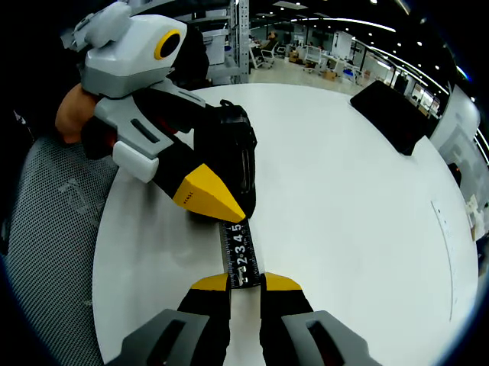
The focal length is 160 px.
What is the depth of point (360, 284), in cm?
11.3
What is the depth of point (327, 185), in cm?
18.1
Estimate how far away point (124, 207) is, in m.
0.164
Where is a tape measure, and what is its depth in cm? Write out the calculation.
Position in the image: (237, 240)
Opposite edges: (224, 256), (254, 250)
Apparent size = √((254 − 224)² + (256 − 250)²) = 31 px
Actual size ≈ 2.2 cm
Depth = focal length × actual size ÷ apparent size = 160 × 2.2 ÷ 31 = 11.4 cm
